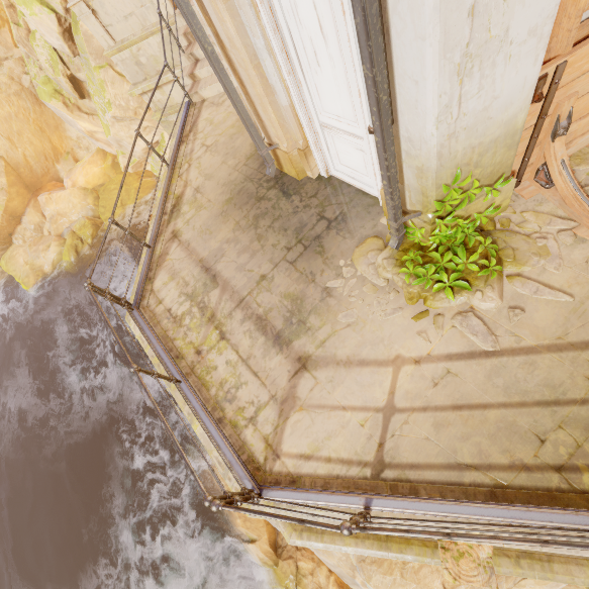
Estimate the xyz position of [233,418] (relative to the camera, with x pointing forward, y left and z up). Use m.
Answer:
(4.37, 0.83, -1.71)

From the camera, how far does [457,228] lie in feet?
13.6

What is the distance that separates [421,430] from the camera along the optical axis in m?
3.53

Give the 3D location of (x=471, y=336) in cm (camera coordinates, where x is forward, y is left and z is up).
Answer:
(375, -205, -50)

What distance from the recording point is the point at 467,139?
3.06m

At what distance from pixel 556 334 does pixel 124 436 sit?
17.6 meters

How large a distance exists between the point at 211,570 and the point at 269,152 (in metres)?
14.3

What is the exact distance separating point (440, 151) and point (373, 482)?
344 cm

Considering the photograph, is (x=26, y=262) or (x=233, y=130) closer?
(x=233, y=130)

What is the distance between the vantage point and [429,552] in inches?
283

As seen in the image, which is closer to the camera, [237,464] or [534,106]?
[534,106]

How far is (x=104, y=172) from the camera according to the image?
2237cm

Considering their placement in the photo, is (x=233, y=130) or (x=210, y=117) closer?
(x=233, y=130)

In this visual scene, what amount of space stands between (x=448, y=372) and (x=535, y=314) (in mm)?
1158

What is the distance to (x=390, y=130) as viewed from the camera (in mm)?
2859

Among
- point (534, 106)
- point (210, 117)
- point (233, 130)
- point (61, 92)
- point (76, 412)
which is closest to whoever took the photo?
point (534, 106)

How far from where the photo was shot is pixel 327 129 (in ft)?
15.5

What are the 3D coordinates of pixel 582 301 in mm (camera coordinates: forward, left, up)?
(3522, -3132, -81)

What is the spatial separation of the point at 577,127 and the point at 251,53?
158 inches

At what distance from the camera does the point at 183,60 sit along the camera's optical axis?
27.6 feet

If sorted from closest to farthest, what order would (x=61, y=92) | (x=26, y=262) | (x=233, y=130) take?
(x=233, y=130), (x=61, y=92), (x=26, y=262)

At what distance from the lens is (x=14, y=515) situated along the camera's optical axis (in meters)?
15.8

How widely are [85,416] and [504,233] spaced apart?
2013cm
